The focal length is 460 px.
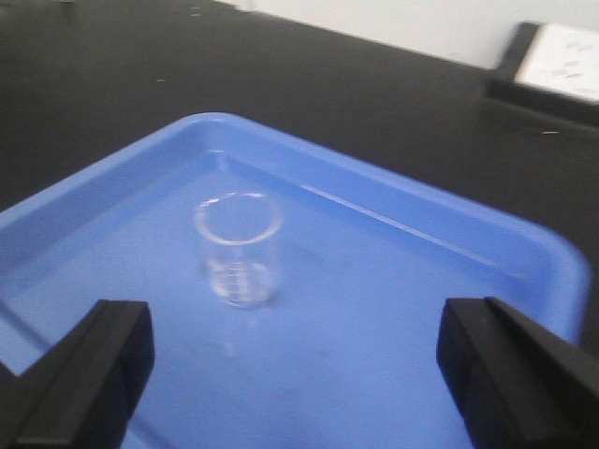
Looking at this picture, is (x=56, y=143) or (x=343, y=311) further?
(x=56, y=143)

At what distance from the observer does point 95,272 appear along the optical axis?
0.307 m

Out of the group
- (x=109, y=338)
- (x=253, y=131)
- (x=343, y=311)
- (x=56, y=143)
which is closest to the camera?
(x=109, y=338)

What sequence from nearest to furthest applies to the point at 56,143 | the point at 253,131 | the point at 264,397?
the point at 264,397 → the point at 253,131 → the point at 56,143

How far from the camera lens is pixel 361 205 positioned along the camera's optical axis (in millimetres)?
358

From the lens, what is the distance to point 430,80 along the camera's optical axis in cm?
60.4

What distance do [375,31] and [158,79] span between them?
0.318m

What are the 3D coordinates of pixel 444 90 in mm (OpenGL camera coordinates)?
(182, 149, -582)

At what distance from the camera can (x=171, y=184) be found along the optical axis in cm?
39.2

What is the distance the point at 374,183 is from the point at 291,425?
18.4 centimetres

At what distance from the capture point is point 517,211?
0.389m

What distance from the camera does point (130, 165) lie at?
1.217 feet

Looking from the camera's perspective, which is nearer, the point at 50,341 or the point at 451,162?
the point at 50,341

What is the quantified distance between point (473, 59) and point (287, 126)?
0.295 m

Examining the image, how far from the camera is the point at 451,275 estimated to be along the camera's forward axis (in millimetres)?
322

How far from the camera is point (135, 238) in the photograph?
1.102ft

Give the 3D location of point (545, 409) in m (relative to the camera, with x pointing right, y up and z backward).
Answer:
(0.040, -0.032, -0.075)

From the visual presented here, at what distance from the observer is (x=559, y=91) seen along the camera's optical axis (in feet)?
1.660

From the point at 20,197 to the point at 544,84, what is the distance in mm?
528

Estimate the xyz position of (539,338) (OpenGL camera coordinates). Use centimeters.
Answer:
(4.4, -2.4, -8.5)

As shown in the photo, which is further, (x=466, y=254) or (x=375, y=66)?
(x=375, y=66)

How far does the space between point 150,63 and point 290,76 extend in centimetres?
18.3

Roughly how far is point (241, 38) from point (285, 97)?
0.691 ft
